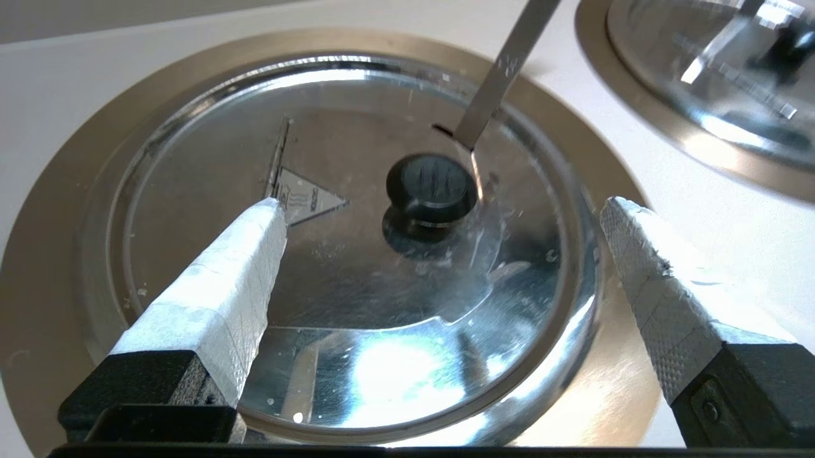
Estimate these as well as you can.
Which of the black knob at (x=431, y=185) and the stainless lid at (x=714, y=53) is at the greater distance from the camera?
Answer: the stainless lid
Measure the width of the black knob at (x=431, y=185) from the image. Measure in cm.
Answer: 4.3cm
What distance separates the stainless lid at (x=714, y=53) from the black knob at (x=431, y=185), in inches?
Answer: 11.4in
